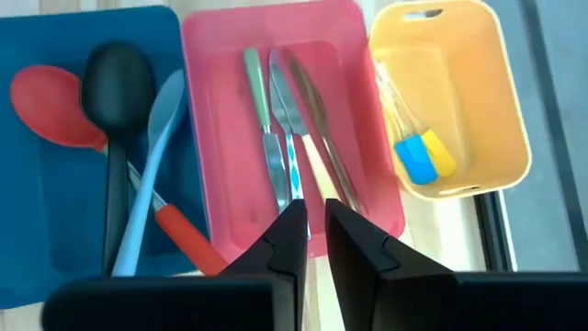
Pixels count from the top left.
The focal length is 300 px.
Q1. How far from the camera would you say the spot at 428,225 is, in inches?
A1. The camera is 14.3 in from the spot at 428,225.

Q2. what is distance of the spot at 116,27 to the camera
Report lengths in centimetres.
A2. Roughly 29.7 cm.

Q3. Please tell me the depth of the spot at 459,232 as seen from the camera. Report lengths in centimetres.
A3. Approximately 36.8 cm.

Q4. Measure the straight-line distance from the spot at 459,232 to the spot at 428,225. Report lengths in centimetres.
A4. Around 4.2 cm, point to point.

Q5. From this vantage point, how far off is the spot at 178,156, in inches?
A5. 13.1 in.

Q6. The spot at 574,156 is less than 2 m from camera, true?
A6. yes

